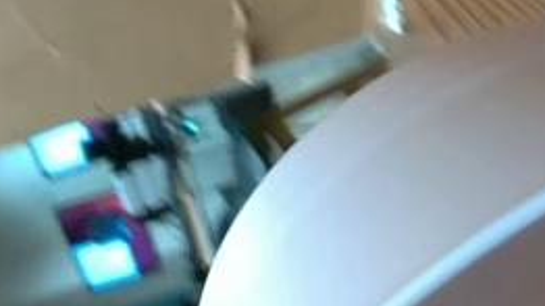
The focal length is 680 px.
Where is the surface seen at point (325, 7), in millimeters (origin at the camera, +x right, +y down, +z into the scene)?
(37, -106, 499)

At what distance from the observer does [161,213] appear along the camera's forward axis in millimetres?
2795

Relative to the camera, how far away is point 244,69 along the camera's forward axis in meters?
0.499

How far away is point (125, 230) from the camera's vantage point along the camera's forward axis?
294.4 cm

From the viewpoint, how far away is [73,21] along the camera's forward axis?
41.6 centimetres

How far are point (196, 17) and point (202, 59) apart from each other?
0.034m

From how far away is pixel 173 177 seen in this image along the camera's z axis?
253.5 cm

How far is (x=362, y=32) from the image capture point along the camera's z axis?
53.2 centimetres

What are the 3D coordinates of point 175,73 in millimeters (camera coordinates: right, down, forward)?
(-70, -56, 475)

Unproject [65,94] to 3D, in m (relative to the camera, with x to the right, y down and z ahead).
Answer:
(-0.141, -0.040, 0.447)

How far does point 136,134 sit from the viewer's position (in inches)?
97.62

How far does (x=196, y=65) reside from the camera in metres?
0.479

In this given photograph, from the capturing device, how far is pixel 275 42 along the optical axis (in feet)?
1.633
